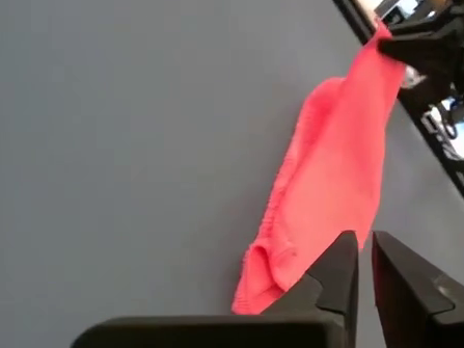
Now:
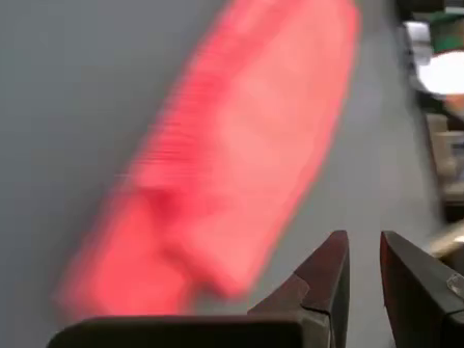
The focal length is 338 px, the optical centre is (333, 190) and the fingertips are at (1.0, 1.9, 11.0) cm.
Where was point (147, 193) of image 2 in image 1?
[257, 250]
